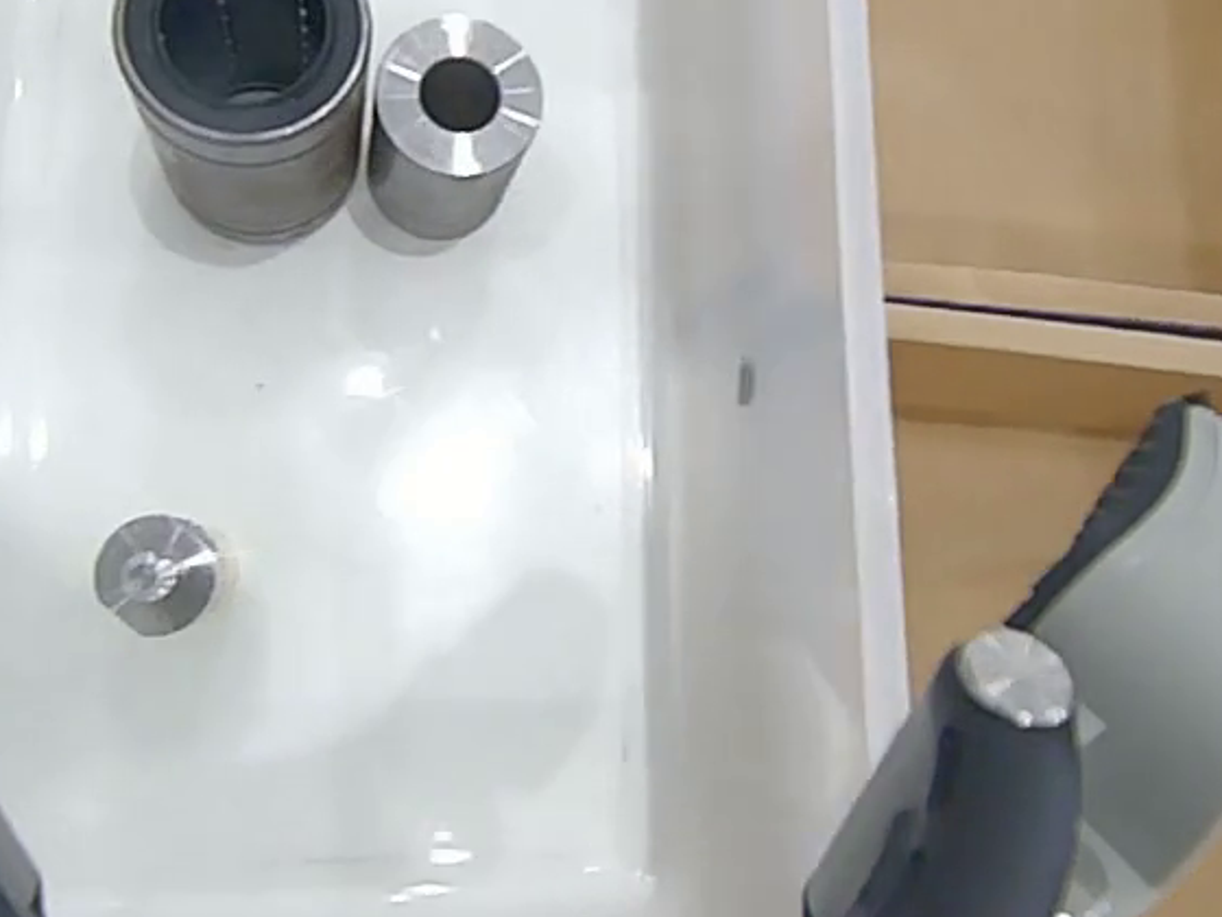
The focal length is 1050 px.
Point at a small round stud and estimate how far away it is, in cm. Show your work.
Position in the image: (156, 577)
Opposite edges: (120, 620), (198, 523)
Span in pixels = sqrt((198 - 120)^2 + (620 - 523)^2) = 124 px
True span: about 2.4 cm
Distance from the camera = focal length * true span / span in pixels = 1050 * 2.4 / 124 = 20.3 cm
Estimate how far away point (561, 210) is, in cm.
28.8
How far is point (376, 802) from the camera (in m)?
0.258
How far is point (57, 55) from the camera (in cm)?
27.5
